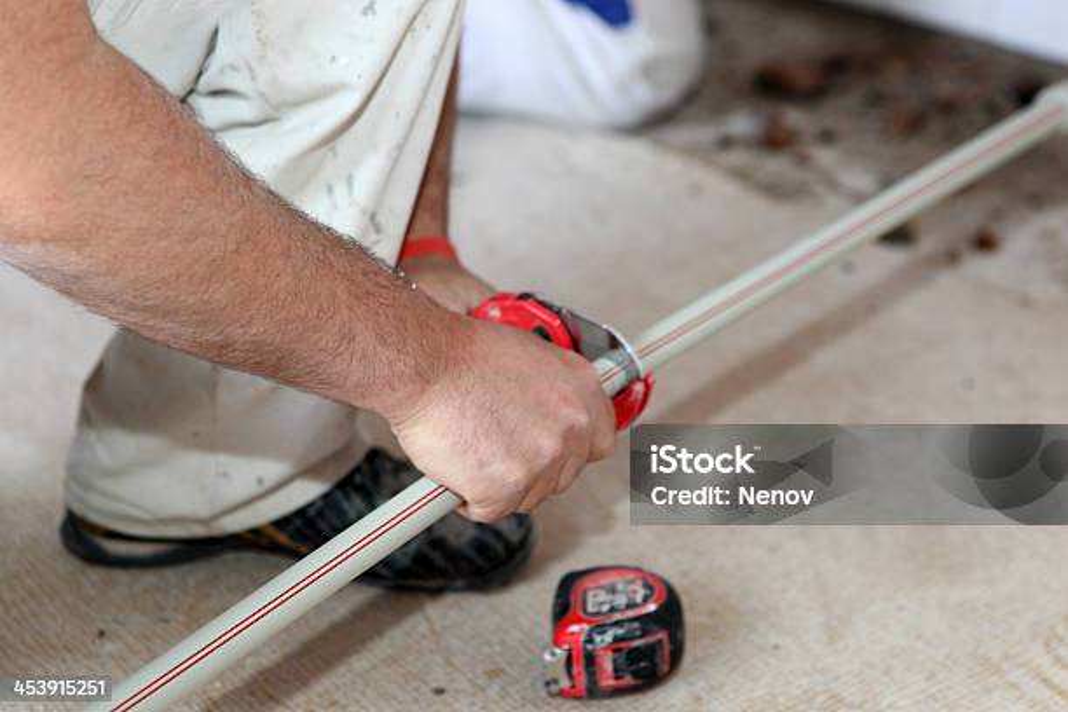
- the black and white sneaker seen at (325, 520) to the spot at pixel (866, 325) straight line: 0.5 metres
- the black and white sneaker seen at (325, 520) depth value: 1.4 metres
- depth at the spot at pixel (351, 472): 1.4 metres
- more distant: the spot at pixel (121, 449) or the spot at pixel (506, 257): The spot at pixel (506, 257)
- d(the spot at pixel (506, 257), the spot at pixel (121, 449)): 0.5 metres
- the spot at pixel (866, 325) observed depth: 1.7 metres
